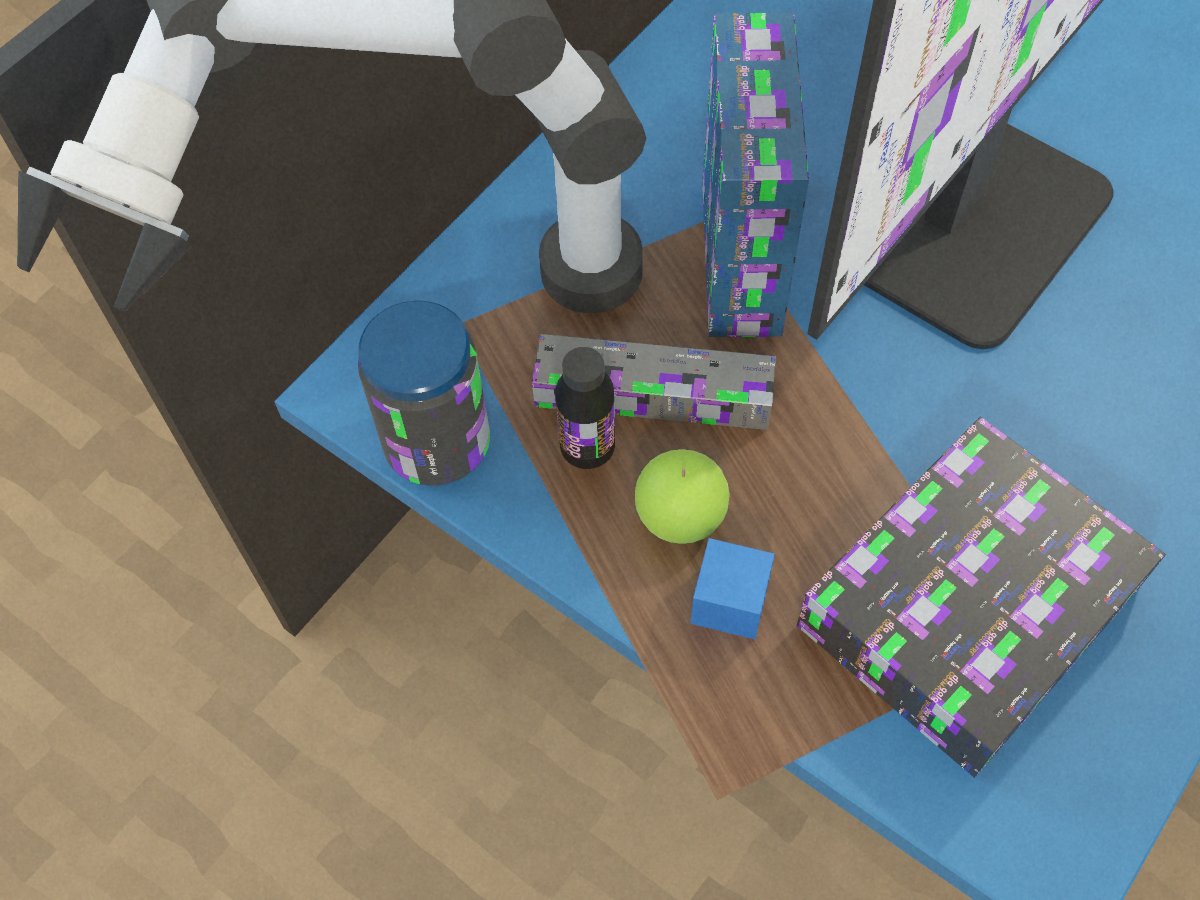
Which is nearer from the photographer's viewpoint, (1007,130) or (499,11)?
(499,11)

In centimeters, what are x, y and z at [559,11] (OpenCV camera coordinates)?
(-4.5, -48.5, 155.6)

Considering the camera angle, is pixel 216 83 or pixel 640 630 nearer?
pixel 640 630

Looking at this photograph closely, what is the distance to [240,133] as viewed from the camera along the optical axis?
121.6 cm

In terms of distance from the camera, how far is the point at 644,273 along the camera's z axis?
1180 millimetres

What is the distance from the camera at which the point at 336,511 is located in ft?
5.778

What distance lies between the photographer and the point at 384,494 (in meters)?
1.852

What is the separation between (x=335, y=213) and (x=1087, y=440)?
74.9 cm

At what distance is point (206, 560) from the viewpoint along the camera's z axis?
1915 millimetres

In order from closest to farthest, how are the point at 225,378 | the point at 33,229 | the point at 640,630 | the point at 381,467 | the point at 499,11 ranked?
the point at 499,11 → the point at 33,229 → the point at 640,630 → the point at 381,467 → the point at 225,378

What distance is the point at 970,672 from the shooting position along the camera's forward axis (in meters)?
0.942

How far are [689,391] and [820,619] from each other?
208 mm

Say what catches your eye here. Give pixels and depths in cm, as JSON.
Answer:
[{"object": "bottle", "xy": [585, 409], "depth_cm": 101.6}]

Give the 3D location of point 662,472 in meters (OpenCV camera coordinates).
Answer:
(0.045, 0.016, 1.018)

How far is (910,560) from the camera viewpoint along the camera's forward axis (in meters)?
0.983

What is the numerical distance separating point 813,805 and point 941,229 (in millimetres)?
834

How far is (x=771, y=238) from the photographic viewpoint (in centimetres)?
103.3

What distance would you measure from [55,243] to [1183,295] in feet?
5.532
